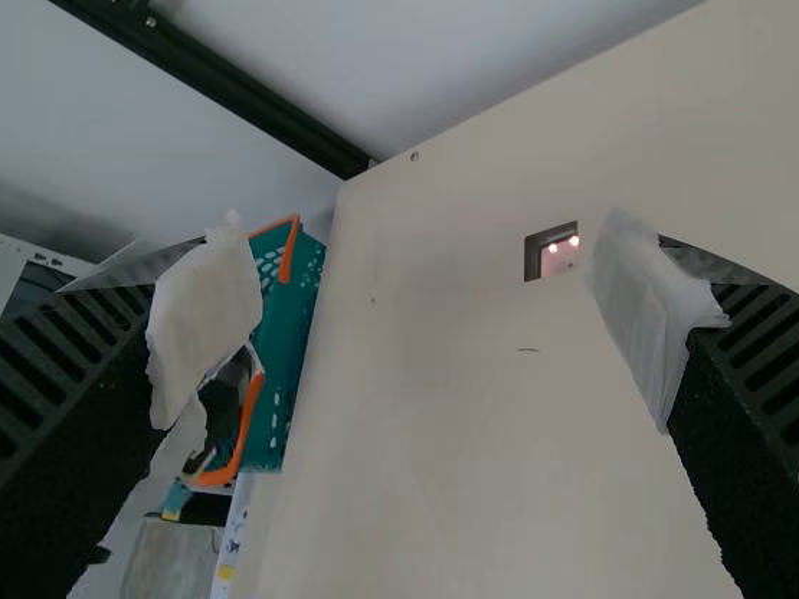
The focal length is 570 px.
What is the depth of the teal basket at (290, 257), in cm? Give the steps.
Real span ≈ 36.1 cm
Edges: (277, 468), (289, 218)
Apparent span = sqrt((289 - 277)^2 + (468 - 218)^2) = 250 px
Distance from the camera = focal length * real span / apparent span = 570 * 36.1 / 250 = 82.3 cm
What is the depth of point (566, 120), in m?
0.60
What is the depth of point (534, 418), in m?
0.49
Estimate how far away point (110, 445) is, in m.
0.08
